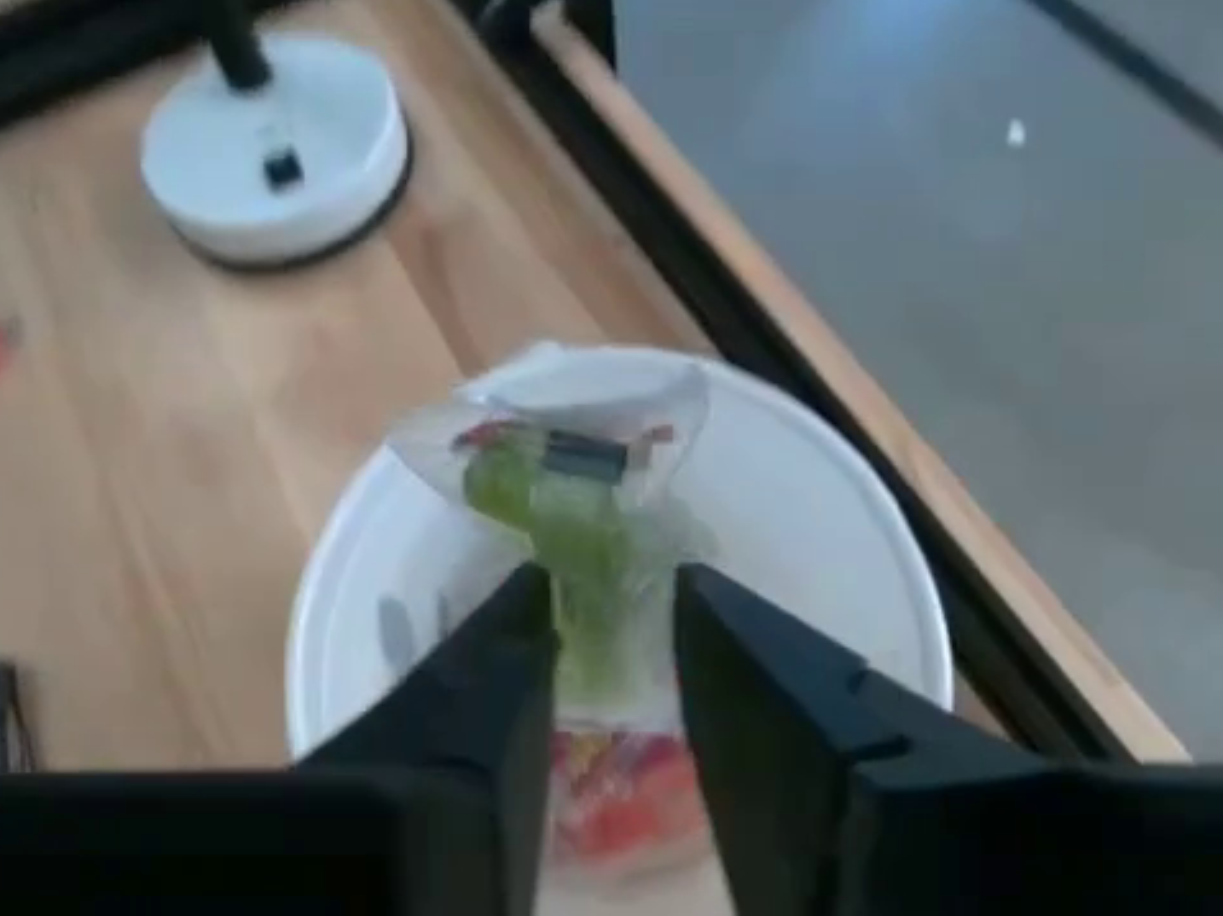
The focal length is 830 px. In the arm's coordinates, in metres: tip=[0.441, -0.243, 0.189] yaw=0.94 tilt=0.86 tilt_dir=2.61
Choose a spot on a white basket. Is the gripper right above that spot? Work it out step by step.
White basket: pixel (837, 543)
Going straight down, the gripper lands at: (636, 776)
Gap right in the image ≈ 0.052 m
Gap up in the image ≈ 0.043 m
Image right, in the arm's axes = (cos(yaw), sin(yaw)) = (cos(0.94), sin(0.94)) = (0.590, 0.808)
Image up, in the arm's axes = (-sin(yaw), cos(yaw)) = (-0.808, 0.590)
Move = gap right · image right + gap up · image up = 0.052 · (0.590, 0.808) + 0.043 · (-0.808, 0.590) = (-0.004, 0.067) m
Target = tip + move = (0.441, -0.243) + (-0.004, 0.067) = (0.437, -0.176) m
Distance to move = √((-0.004)² + 0.067²) = 0.067 m
Lined up (within 0.02 m)? 0.067 ≥ 0.02, so no
